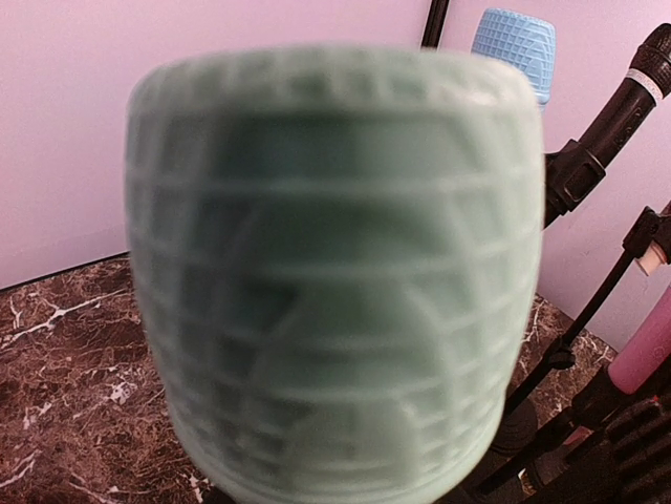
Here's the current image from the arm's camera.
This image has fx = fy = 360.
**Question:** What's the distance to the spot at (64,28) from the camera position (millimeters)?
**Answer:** Depth: 305 millimeters.

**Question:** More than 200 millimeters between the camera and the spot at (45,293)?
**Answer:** Yes.

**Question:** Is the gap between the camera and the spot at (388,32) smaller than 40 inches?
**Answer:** Yes.

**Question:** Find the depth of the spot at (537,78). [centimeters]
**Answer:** 13.1 centimeters.

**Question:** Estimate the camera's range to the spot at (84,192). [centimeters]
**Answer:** It's about 44.4 centimeters away.

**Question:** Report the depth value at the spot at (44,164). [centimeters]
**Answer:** Looks like 38.0 centimeters.

